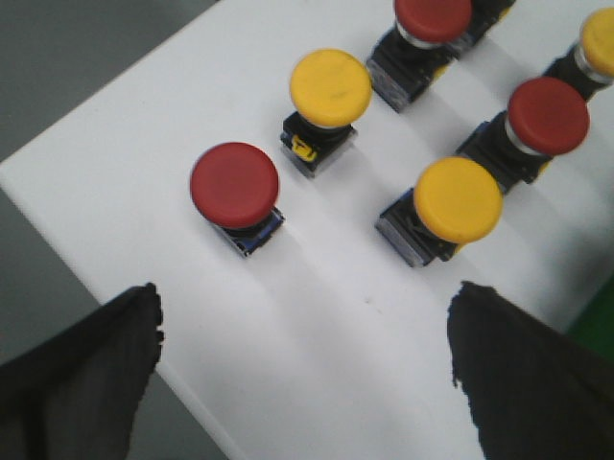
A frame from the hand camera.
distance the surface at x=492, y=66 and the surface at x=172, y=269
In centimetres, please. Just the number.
24.0
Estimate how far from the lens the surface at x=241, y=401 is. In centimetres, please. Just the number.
24.8
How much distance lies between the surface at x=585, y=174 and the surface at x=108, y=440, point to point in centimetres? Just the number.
30.4
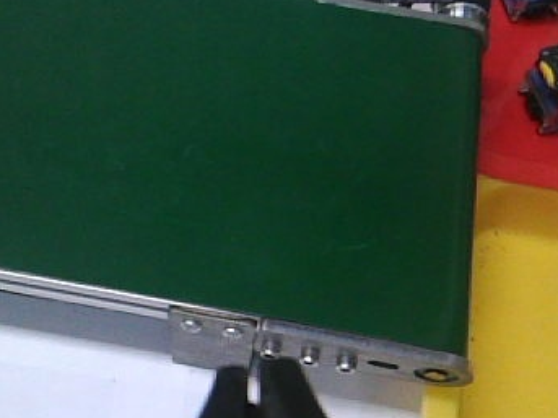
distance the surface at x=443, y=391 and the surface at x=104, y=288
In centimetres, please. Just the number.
14.4
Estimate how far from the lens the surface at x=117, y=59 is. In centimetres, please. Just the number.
33.1
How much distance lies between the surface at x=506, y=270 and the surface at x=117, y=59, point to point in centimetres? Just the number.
20.3
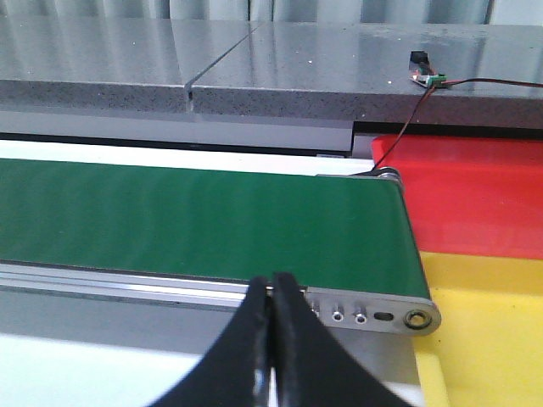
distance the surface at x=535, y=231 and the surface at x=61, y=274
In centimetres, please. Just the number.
42.6
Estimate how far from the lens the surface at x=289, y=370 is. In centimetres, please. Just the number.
7.3
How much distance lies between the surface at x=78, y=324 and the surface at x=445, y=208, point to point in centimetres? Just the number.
37.5
